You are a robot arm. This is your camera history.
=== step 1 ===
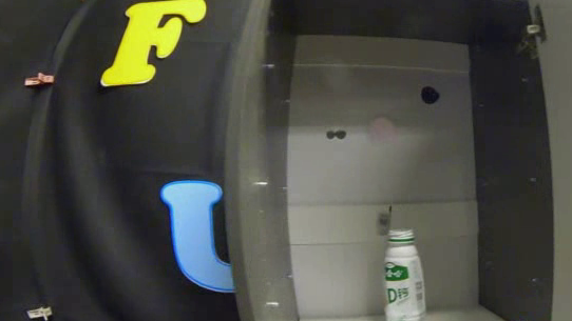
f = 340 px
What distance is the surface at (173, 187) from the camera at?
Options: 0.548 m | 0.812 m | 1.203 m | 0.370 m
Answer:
0.812 m
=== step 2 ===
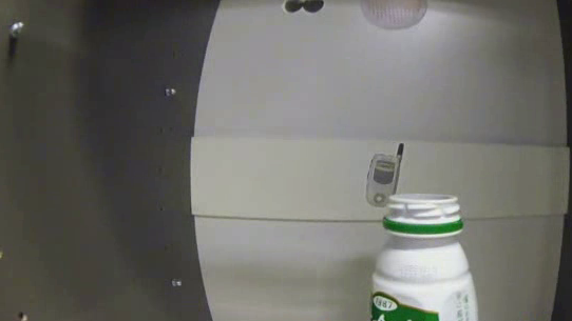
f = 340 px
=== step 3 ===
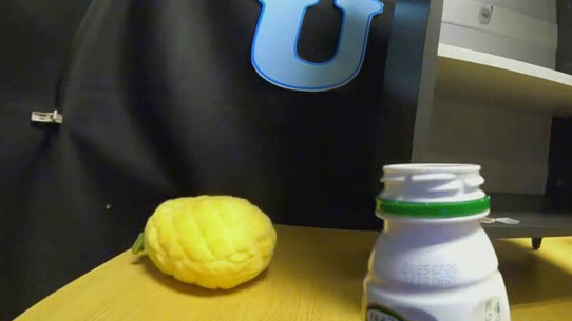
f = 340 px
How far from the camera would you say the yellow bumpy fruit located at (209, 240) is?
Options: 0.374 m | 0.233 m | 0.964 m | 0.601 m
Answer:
0.374 m
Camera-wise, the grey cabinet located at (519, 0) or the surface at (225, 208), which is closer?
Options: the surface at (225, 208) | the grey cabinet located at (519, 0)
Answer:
the surface at (225, 208)
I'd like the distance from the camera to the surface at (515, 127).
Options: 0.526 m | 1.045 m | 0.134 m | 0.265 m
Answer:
0.526 m
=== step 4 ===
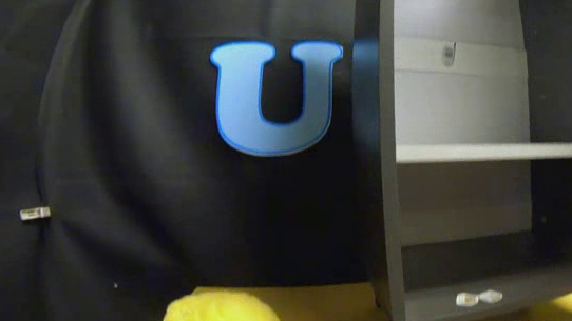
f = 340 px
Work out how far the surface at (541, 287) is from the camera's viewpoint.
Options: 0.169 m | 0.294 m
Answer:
0.294 m
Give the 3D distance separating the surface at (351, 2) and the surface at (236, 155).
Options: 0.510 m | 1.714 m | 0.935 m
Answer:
0.510 m
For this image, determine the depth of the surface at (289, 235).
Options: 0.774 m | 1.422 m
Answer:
0.774 m
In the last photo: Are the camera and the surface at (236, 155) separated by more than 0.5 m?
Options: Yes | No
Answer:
Yes
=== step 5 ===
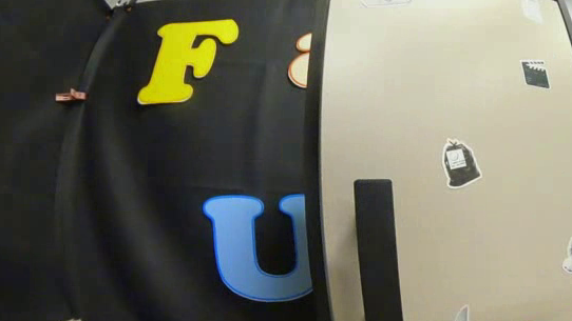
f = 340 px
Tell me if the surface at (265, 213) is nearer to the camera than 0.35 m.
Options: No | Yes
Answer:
No
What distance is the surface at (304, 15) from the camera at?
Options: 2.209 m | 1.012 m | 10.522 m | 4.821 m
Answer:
1.012 m
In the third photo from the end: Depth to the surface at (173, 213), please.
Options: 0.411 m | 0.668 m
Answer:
0.411 m
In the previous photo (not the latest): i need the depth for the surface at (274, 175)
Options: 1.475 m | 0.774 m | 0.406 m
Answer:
0.774 m
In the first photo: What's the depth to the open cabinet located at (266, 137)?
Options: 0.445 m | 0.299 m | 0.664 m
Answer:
0.445 m
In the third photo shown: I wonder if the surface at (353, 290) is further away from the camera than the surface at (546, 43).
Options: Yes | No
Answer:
No
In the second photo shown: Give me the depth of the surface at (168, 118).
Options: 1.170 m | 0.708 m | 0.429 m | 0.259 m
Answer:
0.259 m
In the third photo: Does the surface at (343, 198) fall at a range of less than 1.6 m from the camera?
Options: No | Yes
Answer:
Yes
